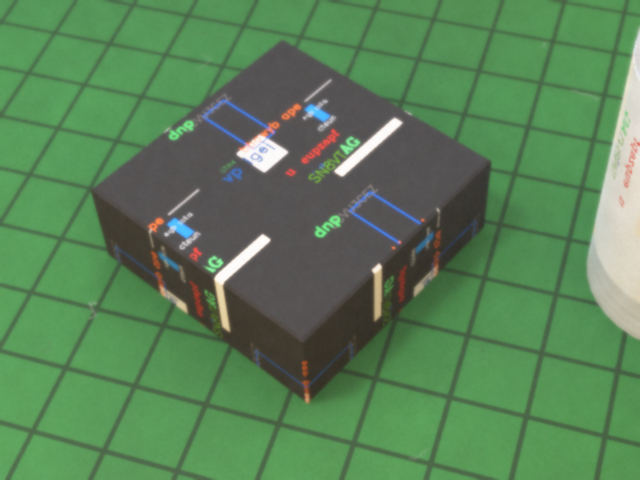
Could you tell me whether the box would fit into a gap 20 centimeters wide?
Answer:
Yep.
